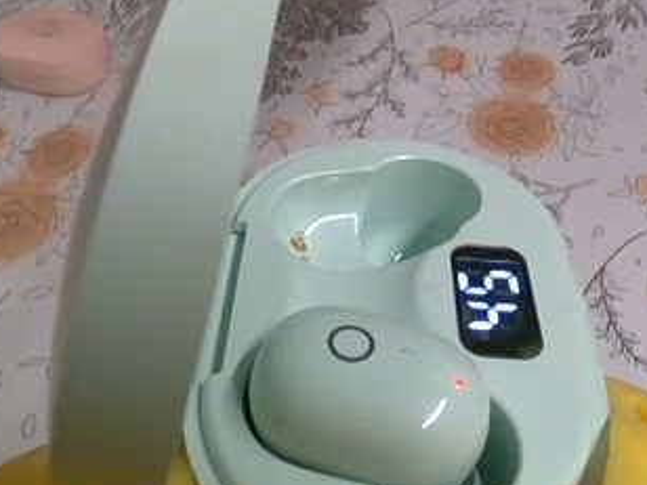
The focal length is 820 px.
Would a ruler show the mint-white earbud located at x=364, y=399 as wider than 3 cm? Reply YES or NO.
NO
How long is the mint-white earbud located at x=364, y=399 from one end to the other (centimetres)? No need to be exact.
about 2 cm
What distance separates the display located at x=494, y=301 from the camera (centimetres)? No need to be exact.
about 8 cm
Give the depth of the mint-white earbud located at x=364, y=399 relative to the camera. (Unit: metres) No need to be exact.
about 0.07 m
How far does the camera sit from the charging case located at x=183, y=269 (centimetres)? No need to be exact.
about 5 cm
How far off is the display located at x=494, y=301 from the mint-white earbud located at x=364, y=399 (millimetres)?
about 22 mm
